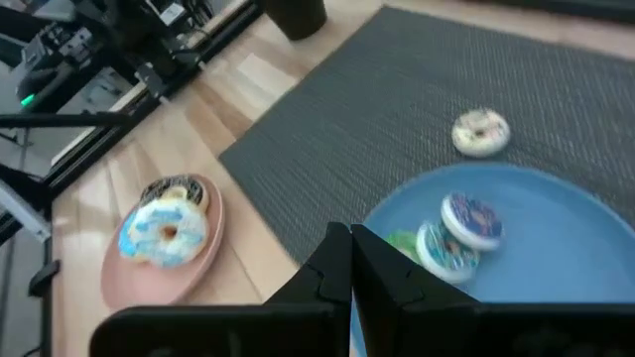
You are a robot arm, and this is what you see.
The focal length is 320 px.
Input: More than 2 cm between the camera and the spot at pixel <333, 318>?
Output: yes
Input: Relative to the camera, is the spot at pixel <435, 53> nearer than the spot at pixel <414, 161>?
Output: no
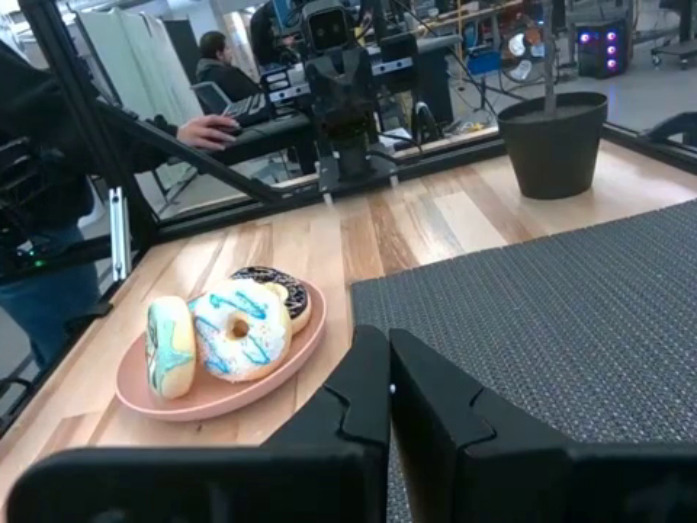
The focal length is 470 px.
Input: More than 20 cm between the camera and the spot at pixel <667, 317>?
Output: yes
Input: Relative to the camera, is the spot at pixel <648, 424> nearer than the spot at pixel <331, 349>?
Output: yes
